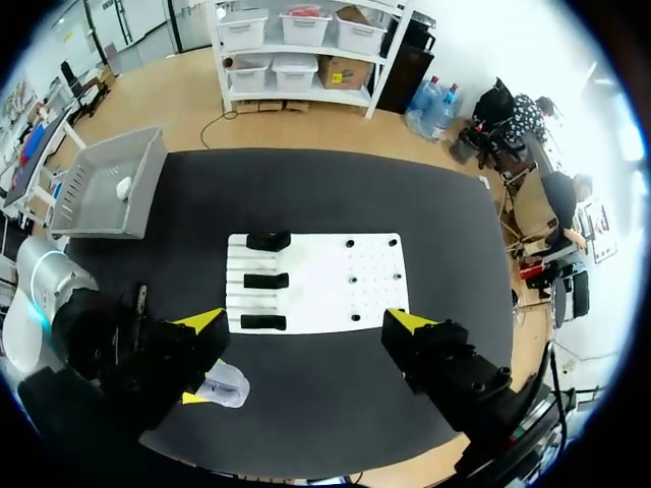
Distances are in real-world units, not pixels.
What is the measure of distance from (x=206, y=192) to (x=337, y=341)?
34.7 cm

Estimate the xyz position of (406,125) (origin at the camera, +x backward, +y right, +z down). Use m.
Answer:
(-1.574, 0.816, -0.980)

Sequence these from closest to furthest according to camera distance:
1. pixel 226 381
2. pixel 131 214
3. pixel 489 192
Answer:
pixel 226 381 → pixel 131 214 → pixel 489 192

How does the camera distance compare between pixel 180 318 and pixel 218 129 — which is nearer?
pixel 180 318

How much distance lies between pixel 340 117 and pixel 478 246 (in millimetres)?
1482

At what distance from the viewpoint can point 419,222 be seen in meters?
0.390

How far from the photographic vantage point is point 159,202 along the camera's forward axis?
34.8cm

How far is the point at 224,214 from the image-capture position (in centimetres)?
35.6

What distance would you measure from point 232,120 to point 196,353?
172.5 cm

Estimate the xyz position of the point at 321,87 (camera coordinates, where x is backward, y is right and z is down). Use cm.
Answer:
(-138.0, 6.9, -116.2)

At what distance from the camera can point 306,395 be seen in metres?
0.271

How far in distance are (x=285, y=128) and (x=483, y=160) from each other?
1.885 meters

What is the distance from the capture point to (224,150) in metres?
0.402

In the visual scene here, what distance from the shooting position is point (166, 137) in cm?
129.8

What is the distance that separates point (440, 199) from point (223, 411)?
597mm

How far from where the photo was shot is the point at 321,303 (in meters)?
0.318

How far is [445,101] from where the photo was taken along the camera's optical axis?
1.209 meters

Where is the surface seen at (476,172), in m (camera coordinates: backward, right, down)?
(-1.538, 1.550, -0.618)

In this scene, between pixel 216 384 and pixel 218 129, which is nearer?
pixel 216 384

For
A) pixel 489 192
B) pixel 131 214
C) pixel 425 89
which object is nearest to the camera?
pixel 131 214

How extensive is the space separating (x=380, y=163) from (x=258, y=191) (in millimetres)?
261

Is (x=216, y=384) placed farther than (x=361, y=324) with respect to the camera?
No

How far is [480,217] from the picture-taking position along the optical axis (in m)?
0.422
